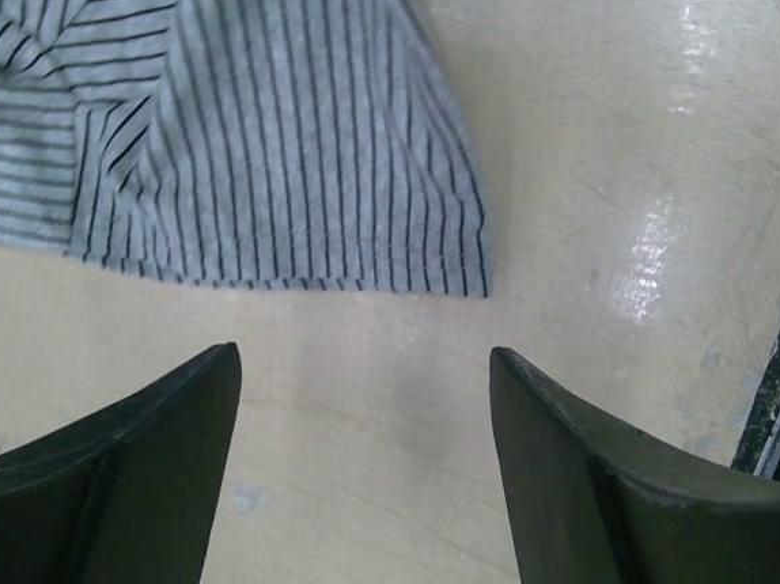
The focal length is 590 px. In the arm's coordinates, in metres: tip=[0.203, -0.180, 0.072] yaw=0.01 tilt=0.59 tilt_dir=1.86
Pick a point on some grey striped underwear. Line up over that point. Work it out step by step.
Grey striped underwear: pixel (205, 121)
Where the gripper would land: (402, 285)
Error right in the picture ≈ -0.063 m
Error up in the picture ≈ 0.056 m
Picture right, in the arm's axes = (cos(yaw), sin(yaw)) = (cos(0.01), sin(0.01)) = (1.000, 0.010)
Picture up, in the arm's axes = (-sin(yaw), cos(yaw)) = (-0.010, 1.000)
Move = error right · picture right + error up · picture up = -0.063 · (1.000, 0.010) + 0.056 · (-0.010, 1.000) = (-0.064, 0.055) m
Goal = tip + move = (0.203, -0.180) + (-0.064, 0.055) = (0.139, -0.125) m
Length of the move = √((-0.064)² + 0.055²) = 0.084 m
Lined up before moving (within 0.02 m)? 0.084 ≥ 0.02, so no
